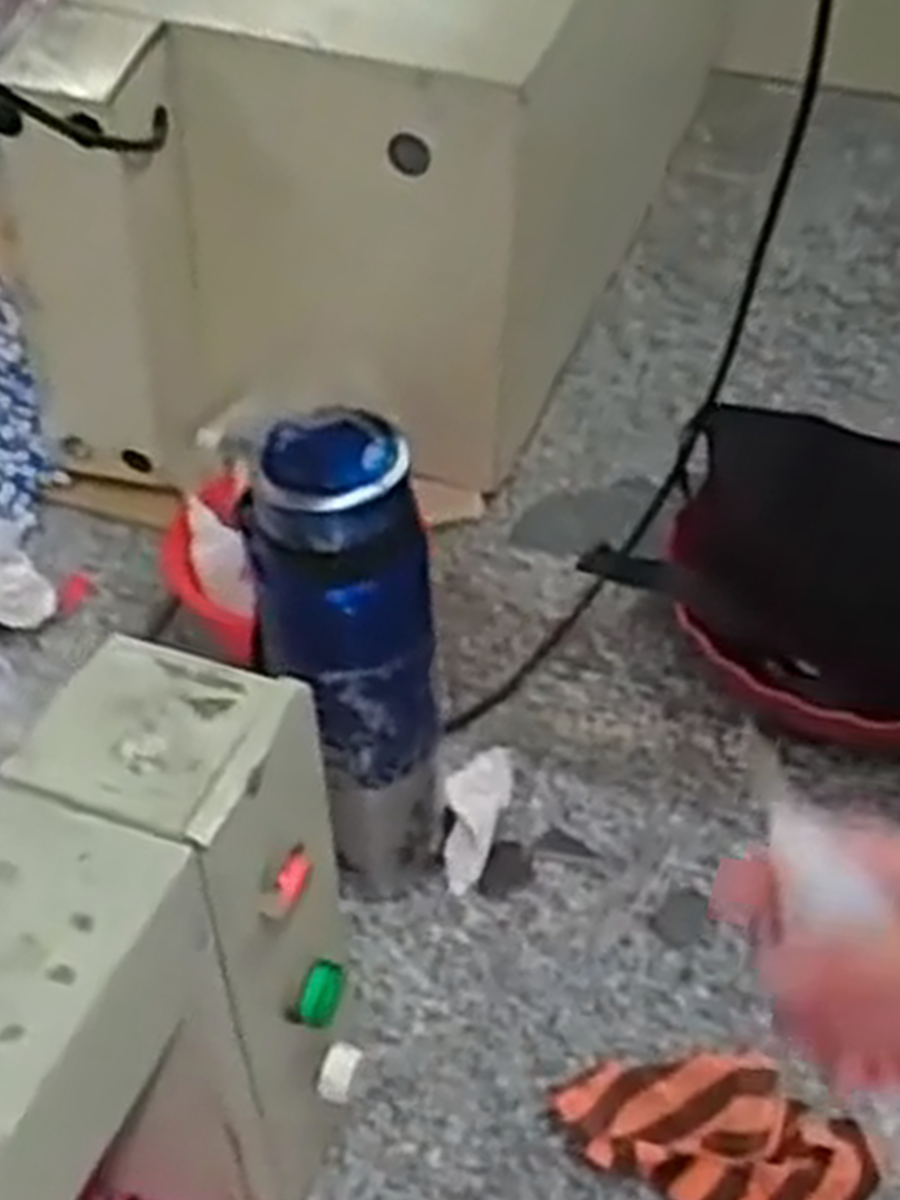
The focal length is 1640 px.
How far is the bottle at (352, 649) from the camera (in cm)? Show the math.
Edges: (321, 407), (380, 893)
True span ≈ 23.9 cm
Span in the image = √((380 − 321)² + (893 − 407)²) = 490 px
Depth = focal length × true span / span in the image = 1640 × 23.9 / 490 = 80.0 cm
